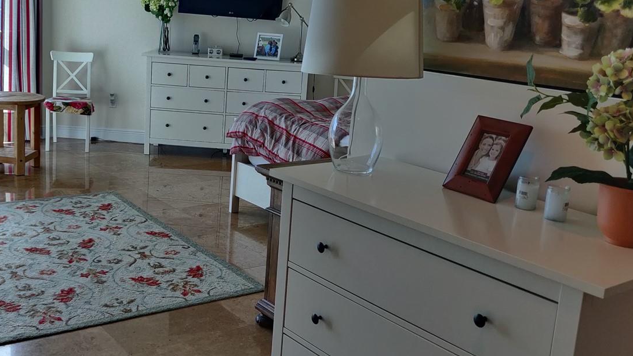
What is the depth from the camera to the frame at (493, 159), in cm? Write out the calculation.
Edges: (506, 120), (468, 196)
Physical span across the line of sight ≈ 24.2 cm
Apparent span = √((506 − 468)² + (196 − 120)²) = 85 px
Focal length ≈ 670 px
Depth = focal length × physical span / apparent span = 670 × 24.2 / 85 = 190.8 cm
